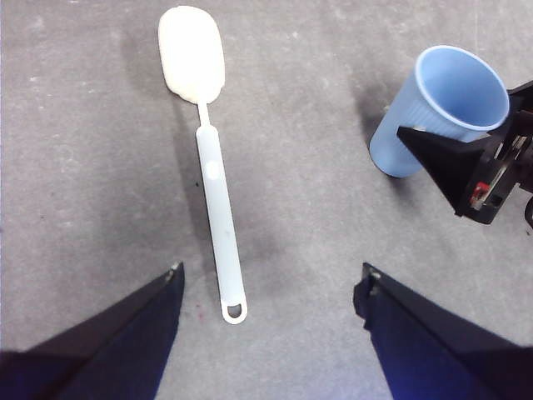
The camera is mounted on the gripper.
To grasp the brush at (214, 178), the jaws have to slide left.
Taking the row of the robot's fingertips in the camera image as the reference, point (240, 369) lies below it.
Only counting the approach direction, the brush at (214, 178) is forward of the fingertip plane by 18.4 centimetres.
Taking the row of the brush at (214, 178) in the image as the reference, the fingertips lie below it.
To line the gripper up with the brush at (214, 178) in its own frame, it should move 4.8 centimetres to the left and 2.1 centimetres down.
